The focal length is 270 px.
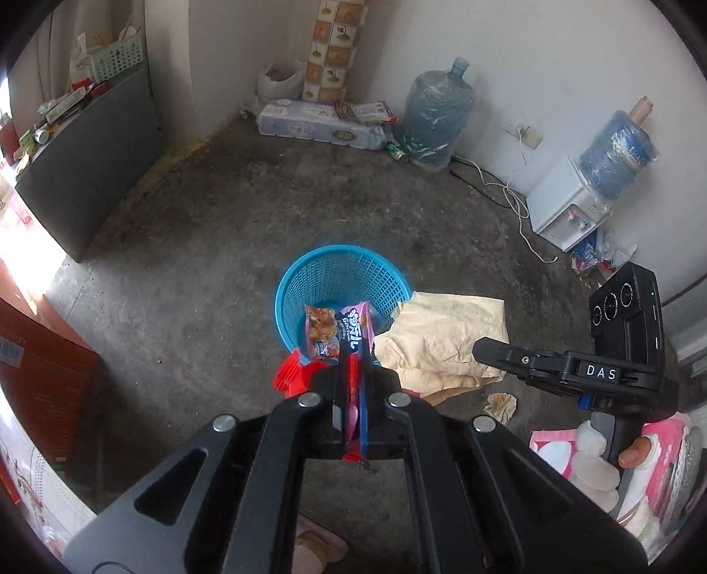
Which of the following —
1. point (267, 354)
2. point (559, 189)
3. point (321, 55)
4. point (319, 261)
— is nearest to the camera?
point (319, 261)

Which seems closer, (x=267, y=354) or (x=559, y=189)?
(x=267, y=354)

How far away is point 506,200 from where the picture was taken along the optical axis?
3.682ft

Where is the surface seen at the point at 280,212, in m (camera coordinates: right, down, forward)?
(-0.227, -0.220, 0.793)

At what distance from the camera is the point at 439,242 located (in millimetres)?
884

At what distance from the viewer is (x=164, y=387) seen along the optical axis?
19.94 inches

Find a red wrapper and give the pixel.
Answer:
(351, 375)

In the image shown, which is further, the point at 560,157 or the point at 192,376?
the point at 560,157

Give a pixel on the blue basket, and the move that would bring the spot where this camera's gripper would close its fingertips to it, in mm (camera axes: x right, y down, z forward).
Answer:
[309,274], offset (-90, -54, 410)

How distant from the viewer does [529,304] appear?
0.871 m

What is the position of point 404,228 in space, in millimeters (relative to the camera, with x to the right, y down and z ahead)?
(162, -181, 871)

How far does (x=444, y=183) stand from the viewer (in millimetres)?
1039

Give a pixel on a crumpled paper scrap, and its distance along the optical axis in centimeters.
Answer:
(502, 404), 65.9 centimeters

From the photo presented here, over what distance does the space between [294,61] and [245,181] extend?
0.723 metres

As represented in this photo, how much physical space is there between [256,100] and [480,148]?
107.7cm

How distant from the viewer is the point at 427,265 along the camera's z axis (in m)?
0.828

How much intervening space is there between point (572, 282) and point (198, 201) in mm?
1619

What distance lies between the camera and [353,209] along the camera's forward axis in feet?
2.813

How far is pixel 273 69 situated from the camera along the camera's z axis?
0.929 m

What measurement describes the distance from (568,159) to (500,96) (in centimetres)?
41.5
